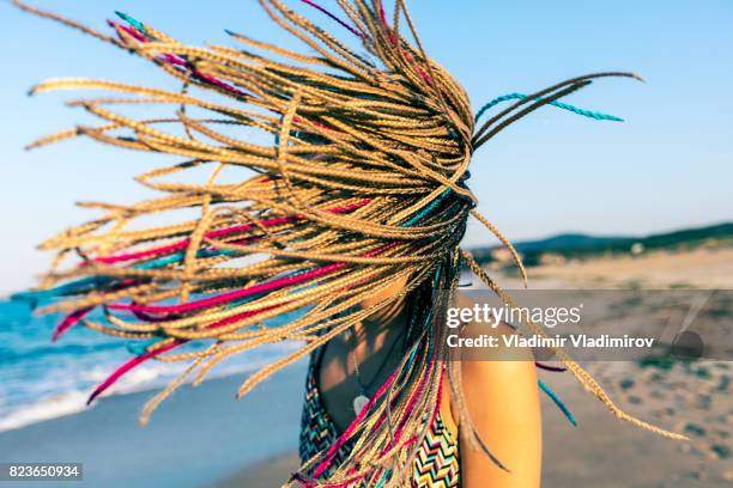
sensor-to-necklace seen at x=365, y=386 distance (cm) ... 136
